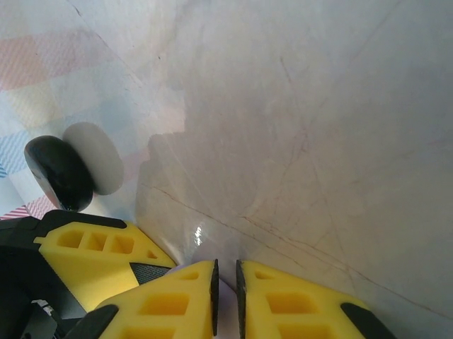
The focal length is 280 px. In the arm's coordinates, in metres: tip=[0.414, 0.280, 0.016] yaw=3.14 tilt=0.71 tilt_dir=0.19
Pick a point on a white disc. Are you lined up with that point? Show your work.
White disc: at (95, 159)
Going straight down, the gripper lands at: (236, 265)
Gap right in the image ≈ -0.093 m
Gap up in the image ≈ 0.008 m
Image right, in the arm's axes = (cos(yaw), sin(yaw)) = (cos(3.14), sin(3.14)) = (-1.000, 0.002)
Image up, in the arm's axes = (-sin(yaw), cos(yaw)) = (-0.002, -1.000)
Move = gap right × image right + gap up × image up = -0.093 × (-1.000, 0.002) + 0.008 × (-0.002, -1.000) = (0.093, -0.008) m
Goal = tip + move = (0.414, 0.280) + (0.093, -0.008) = (0.507, 0.272) m
Length of the move = √(0.093² + (-0.008)²) = 0.093 m
Lined up (within 0.02 m)? 0.093 ≥ 0.02, so no
